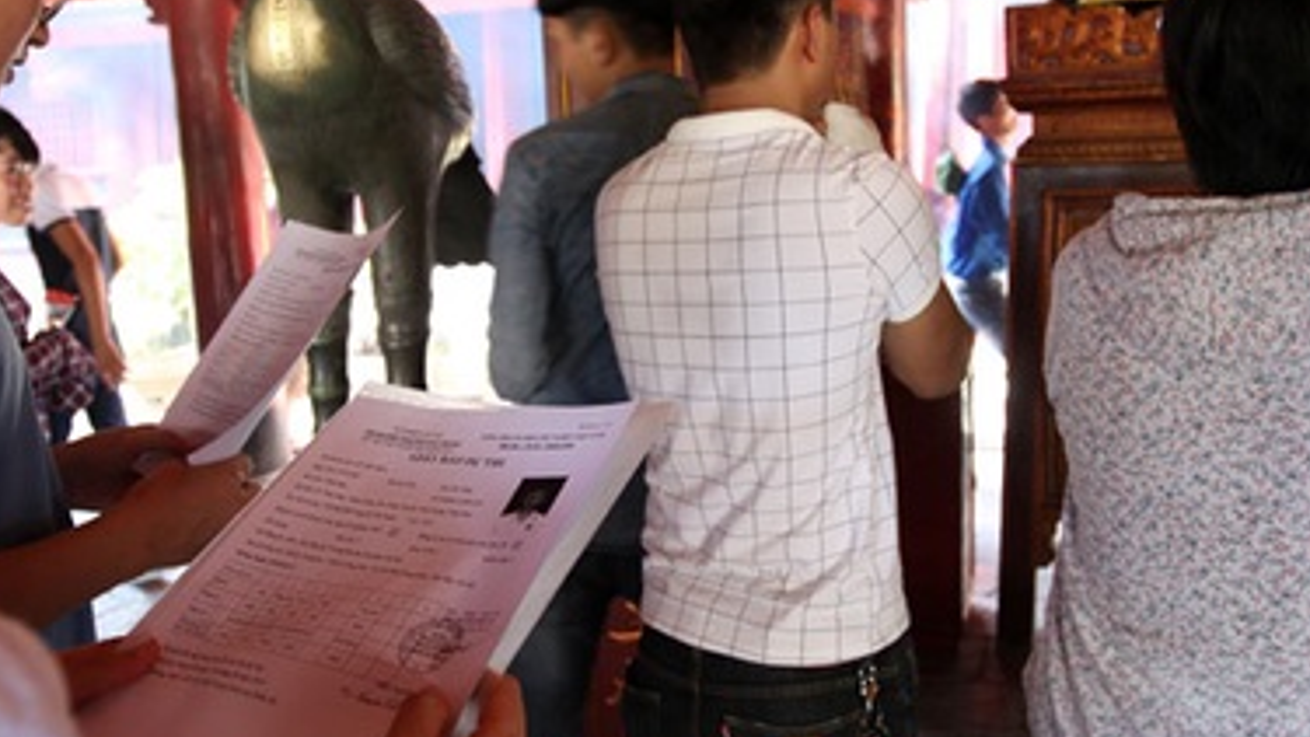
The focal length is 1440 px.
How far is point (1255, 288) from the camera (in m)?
1.401
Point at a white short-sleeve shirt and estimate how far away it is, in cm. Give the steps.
Position in the image: (766, 382)
Edges: (752, 110), (780, 661)
Size in the image = √((780 − 752)² + (661 − 110)²) = 552 px
Actual size ≈ 68.0 cm
Depth = focal length × actual size / size in the image = 1440 × 68.0 / 552 = 177.4 cm
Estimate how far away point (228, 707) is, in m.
1.097
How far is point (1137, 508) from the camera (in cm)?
149.9
